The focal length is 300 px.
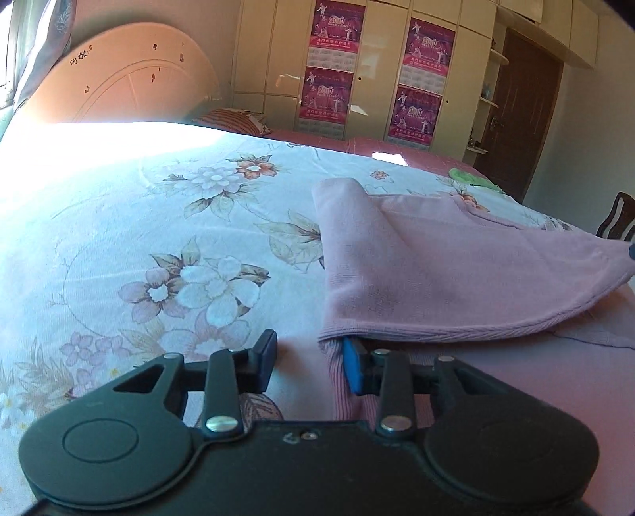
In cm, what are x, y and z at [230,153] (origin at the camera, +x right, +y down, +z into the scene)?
(-11.2, -16.2, 38.0)

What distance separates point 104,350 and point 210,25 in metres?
2.134

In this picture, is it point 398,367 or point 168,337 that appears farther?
point 168,337

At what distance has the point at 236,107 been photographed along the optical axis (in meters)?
2.157

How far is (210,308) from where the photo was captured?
16.9 centimetres

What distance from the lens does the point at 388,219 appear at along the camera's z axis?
0.261 meters

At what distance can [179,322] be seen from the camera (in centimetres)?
15.7

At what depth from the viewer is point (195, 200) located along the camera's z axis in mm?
266

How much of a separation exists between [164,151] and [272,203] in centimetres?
22.1

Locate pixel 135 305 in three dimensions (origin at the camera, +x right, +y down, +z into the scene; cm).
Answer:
(-10.7, 2.1, 15.8)

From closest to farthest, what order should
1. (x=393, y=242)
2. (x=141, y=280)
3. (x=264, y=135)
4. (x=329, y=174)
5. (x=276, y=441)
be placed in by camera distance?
(x=276, y=441), (x=141, y=280), (x=393, y=242), (x=329, y=174), (x=264, y=135)

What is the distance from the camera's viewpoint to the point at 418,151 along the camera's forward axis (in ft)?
5.719

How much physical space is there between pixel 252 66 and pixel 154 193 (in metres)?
2.306

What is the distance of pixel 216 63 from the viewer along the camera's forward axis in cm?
165.8

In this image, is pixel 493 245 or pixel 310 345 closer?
pixel 310 345

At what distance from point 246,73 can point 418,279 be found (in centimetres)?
246.9

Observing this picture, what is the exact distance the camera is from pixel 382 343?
6.00 inches

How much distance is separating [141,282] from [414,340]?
0.172 metres

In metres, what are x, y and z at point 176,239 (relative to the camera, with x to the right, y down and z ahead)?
(-0.105, -0.024, 0.215)

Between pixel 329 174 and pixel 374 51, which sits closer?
pixel 329 174

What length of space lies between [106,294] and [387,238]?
0.201 meters

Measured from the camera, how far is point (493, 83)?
6.734ft

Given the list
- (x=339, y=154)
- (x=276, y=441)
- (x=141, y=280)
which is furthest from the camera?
(x=339, y=154)
